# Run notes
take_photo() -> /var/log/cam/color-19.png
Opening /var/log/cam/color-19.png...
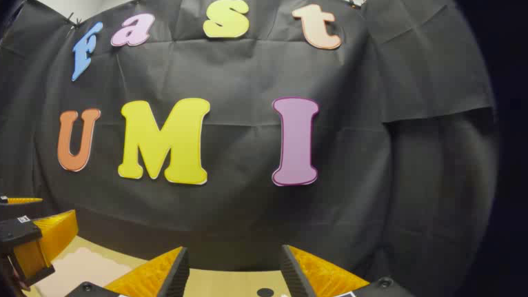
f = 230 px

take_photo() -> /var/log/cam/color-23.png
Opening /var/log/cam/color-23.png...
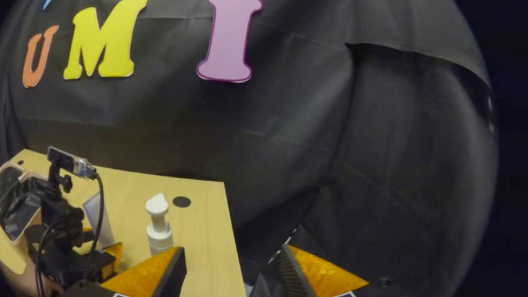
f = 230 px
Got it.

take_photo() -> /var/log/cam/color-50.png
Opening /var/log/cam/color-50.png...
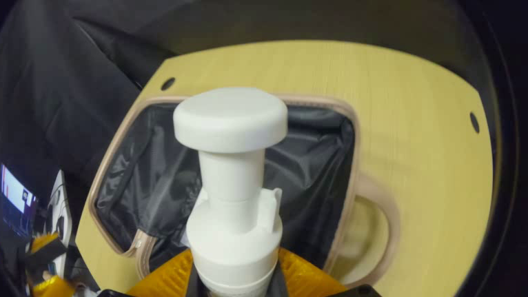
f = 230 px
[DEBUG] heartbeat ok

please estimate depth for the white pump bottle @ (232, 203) 7.4 cm
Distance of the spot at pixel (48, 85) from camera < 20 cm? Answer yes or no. No
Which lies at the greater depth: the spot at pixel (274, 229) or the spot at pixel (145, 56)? The spot at pixel (145, 56)
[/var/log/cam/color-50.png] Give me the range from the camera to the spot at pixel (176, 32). 54.5 cm
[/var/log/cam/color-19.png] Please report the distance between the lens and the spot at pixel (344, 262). 77.6 cm
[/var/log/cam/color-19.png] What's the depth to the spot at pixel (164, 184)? 72.9 cm
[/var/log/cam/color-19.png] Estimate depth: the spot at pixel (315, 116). 79.8 cm
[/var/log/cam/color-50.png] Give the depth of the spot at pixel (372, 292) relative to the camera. 6.9 cm
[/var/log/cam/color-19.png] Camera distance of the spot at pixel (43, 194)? 72.0 cm
